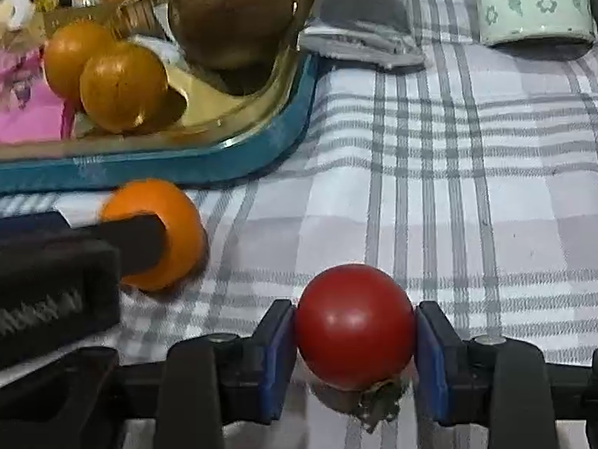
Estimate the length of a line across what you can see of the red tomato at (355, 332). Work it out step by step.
True size ≈ 3.1 cm
Endpoints: (355, 264), (355, 392)
Size in pixels = 392 - 264 = 128 px
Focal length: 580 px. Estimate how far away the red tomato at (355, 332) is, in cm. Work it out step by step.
Depth = focal length × true size / size in pixels = 580 × 3.1 / 128 = 14.0 cm
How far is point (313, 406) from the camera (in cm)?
16.9
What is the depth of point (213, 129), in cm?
23.0
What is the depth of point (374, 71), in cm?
29.0
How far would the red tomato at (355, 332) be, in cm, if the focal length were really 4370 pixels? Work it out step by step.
Depth = focal length × true size / size in pixels = 4370 × 3.1 / 128 = 105.8 cm
